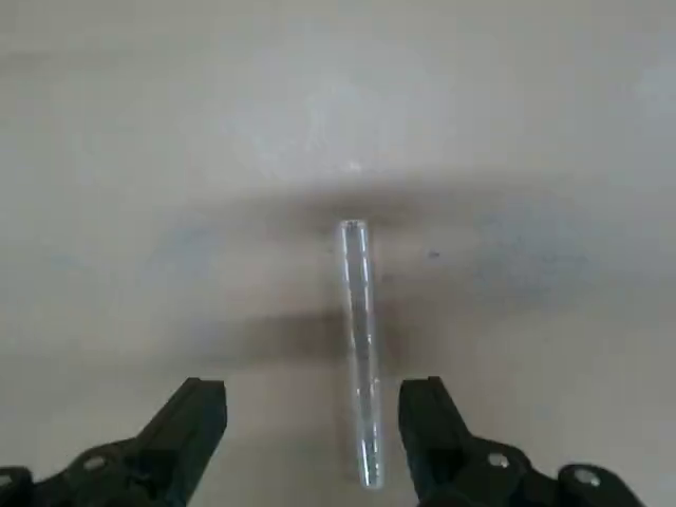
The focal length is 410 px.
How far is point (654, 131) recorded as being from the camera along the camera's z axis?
9.18 inches

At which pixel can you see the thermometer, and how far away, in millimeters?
[359, 348], 260 millimeters

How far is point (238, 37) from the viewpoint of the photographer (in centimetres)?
22.6

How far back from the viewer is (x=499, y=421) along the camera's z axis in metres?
0.269

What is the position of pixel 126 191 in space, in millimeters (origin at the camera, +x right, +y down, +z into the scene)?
(-129, -40, 244)

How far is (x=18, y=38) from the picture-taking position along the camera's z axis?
22.8cm

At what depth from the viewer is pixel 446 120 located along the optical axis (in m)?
0.234

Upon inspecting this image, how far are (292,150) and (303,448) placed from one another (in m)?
0.194

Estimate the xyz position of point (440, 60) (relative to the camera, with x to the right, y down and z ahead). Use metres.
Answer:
(0.056, -0.111, 0.227)

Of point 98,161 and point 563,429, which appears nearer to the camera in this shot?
point 98,161

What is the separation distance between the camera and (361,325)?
258 millimetres

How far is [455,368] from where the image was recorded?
26.2cm

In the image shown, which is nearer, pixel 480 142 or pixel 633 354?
pixel 480 142

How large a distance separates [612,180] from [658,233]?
0.148 ft

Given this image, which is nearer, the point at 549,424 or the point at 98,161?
the point at 98,161

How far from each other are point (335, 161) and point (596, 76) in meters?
0.154

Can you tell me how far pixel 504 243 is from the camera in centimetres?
24.7

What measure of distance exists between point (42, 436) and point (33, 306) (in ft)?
0.303
